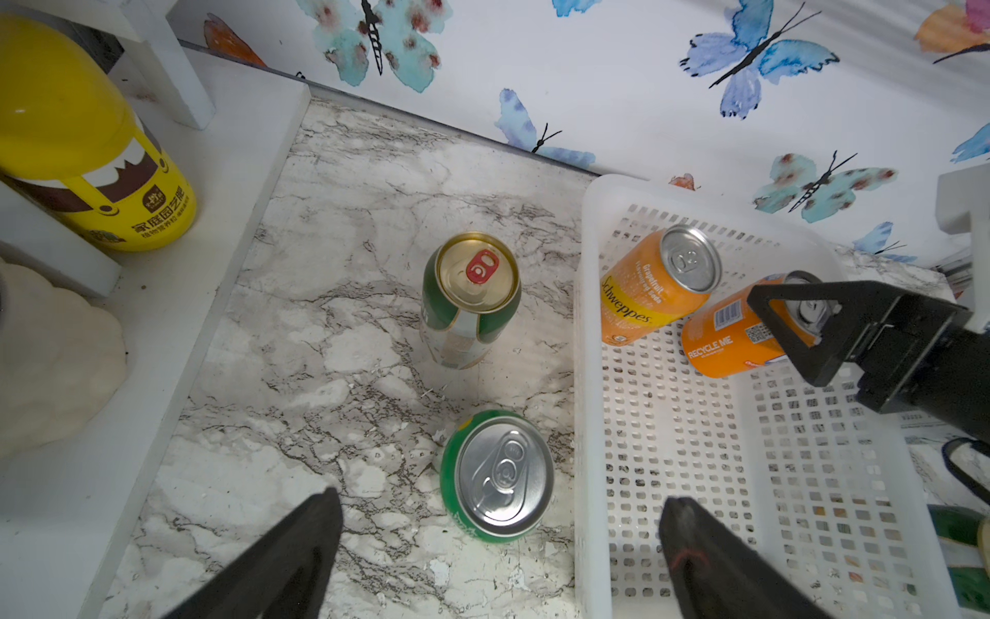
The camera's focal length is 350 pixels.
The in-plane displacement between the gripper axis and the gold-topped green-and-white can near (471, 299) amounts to 1.7 centimeters left and 0.2 centimeters up.
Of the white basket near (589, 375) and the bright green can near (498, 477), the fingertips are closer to the bright green can.
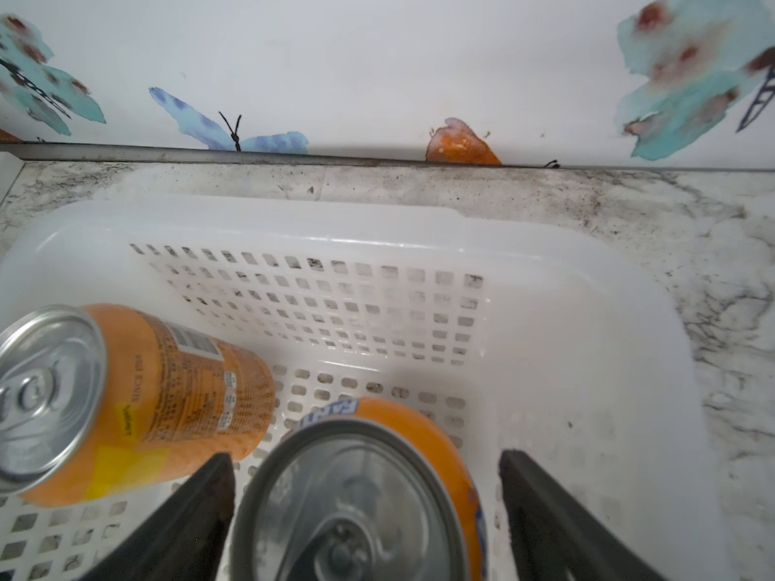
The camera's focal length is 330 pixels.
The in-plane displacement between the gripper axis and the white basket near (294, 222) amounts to 2.6 centimeters left and 5.3 centimeters up.
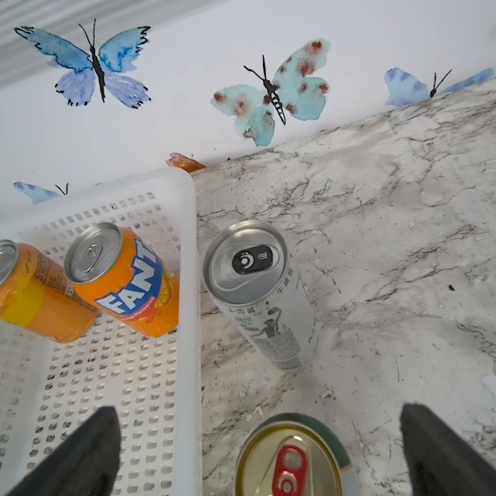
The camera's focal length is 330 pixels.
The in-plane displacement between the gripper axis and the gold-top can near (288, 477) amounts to 1.7 centimeters right and 8.0 centimeters down.
